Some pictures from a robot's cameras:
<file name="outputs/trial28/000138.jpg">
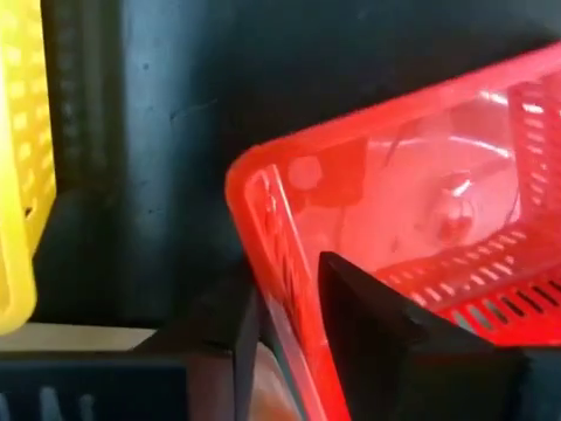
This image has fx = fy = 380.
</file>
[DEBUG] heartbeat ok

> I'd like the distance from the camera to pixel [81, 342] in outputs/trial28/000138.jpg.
about 136 mm
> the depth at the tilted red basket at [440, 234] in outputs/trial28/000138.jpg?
about 147 mm
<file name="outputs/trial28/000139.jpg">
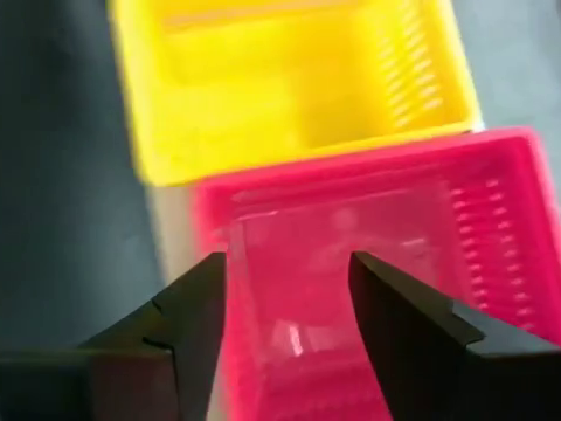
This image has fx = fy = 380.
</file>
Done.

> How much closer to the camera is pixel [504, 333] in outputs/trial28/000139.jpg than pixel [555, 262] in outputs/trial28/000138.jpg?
94 mm
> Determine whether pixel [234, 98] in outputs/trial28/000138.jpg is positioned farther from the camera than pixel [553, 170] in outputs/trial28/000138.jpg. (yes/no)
no
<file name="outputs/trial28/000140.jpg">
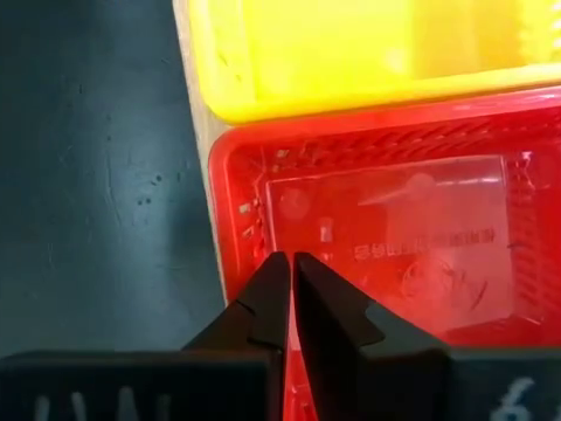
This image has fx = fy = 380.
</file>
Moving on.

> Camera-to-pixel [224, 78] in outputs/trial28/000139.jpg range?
about 239 mm
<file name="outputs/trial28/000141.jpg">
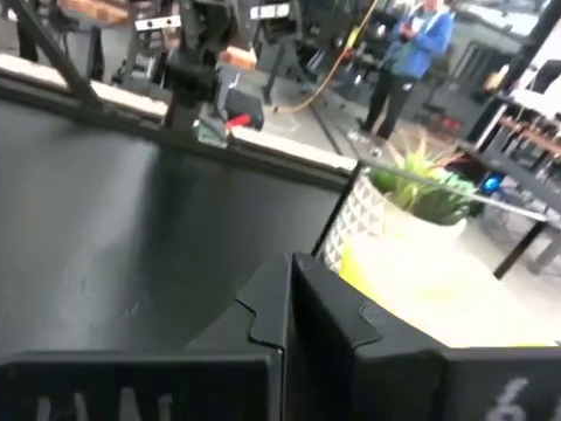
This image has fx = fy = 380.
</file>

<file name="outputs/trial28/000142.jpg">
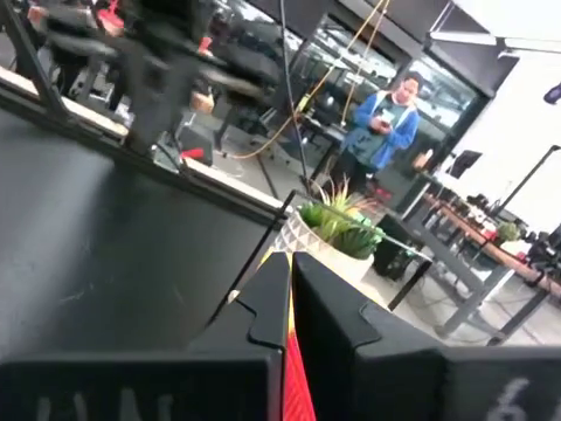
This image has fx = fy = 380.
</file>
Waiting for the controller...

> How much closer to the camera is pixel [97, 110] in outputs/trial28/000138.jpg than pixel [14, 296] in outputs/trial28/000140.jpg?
80 mm
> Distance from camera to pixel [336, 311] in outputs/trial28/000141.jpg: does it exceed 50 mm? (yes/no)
yes
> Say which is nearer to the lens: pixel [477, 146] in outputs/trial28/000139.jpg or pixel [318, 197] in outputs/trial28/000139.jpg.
pixel [477, 146] in outputs/trial28/000139.jpg
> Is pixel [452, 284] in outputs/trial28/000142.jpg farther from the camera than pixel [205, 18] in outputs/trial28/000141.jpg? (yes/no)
yes
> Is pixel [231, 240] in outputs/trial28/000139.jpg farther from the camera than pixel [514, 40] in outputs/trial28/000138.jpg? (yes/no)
yes
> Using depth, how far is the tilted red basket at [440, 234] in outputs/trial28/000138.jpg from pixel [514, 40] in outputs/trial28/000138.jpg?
about 73 mm
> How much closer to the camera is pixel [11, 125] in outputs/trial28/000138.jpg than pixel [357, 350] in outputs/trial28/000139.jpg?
160 mm
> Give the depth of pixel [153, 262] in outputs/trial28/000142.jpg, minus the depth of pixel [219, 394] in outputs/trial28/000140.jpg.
440 mm
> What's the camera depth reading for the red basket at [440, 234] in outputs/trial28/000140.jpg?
about 168 mm
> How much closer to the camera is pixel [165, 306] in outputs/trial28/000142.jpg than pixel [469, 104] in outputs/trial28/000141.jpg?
3991 mm
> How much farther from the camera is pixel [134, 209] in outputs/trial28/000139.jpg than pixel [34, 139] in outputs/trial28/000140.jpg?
64 mm
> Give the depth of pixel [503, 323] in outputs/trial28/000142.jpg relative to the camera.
about 3338 mm
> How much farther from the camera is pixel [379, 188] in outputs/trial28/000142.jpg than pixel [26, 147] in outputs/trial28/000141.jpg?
4332 mm
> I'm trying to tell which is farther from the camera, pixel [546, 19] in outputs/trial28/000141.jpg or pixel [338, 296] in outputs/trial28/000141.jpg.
pixel [546, 19] in outputs/trial28/000141.jpg
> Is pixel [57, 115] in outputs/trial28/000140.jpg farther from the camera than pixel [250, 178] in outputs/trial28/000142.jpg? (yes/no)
no
